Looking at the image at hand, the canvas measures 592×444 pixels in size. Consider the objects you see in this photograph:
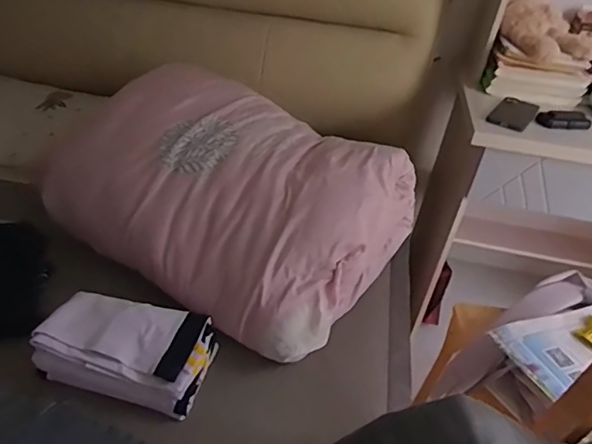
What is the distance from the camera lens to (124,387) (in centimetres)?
71.7

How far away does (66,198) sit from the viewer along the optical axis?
3.058 feet

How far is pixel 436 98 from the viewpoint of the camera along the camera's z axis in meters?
1.500

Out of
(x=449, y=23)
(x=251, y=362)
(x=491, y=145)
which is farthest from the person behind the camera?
(x=449, y=23)

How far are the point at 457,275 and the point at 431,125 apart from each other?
58.8 centimetres

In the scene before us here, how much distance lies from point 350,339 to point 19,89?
1.165m

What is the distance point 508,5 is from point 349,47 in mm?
437

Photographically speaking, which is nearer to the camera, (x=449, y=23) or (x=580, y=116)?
(x=580, y=116)

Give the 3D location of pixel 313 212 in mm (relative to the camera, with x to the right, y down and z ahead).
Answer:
(29, -17, 851)

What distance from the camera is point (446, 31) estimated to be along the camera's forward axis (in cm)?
141.4

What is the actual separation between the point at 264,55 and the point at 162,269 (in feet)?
2.957

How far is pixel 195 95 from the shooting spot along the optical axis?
1.059 m

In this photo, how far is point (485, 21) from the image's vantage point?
131.6 cm

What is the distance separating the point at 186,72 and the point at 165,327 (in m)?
0.640

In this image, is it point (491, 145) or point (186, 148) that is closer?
point (186, 148)

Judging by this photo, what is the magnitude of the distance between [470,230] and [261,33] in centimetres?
98.9

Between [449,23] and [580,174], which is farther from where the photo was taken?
[449,23]

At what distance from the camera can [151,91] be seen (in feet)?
3.408

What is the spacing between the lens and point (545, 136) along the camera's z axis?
106.9 centimetres

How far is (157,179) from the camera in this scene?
911 millimetres

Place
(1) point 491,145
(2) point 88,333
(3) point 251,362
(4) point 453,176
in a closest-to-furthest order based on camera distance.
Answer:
1. (2) point 88,333
2. (3) point 251,362
3. (1) point 491,145
4. (4) point 453,176

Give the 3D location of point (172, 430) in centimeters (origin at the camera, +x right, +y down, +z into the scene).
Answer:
(-18.4, 30.8, 72.0)

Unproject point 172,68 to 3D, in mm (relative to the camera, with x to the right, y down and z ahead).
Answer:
(-294, -364, 1155)
